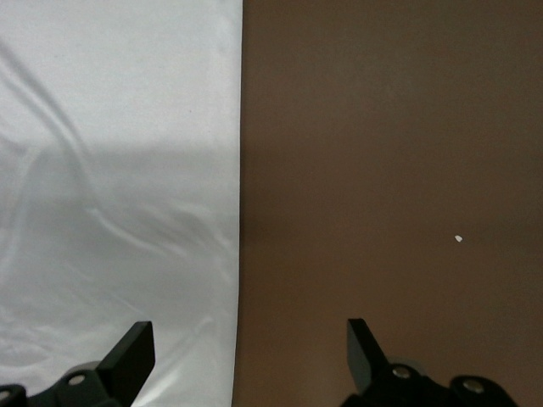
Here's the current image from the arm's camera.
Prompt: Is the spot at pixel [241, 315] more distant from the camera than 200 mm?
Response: yes

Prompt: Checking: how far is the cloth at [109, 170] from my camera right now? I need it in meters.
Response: roughly 0.428 m

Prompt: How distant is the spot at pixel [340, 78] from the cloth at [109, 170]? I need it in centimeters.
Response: roughly 31.6 cm

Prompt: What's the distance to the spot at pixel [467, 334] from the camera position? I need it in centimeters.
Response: roughly 48.9 cm

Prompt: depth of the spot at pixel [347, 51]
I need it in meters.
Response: roughly 0.389 m

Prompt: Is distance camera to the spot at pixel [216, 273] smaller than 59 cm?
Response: yes

